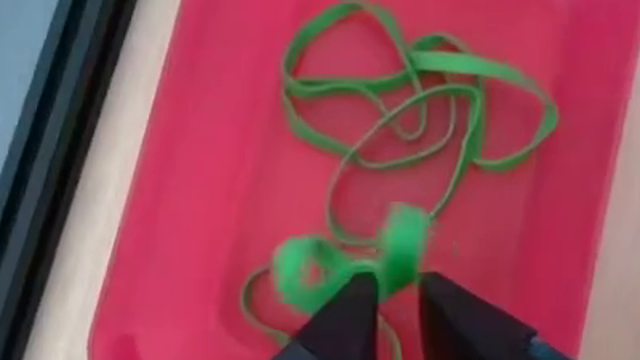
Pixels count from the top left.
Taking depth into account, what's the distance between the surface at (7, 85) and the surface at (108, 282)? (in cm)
Around 13.7 centimetres.
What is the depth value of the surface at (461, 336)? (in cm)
The surface at (461, 336) sits about 7.5 centimetres away.
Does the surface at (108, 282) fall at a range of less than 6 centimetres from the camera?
no
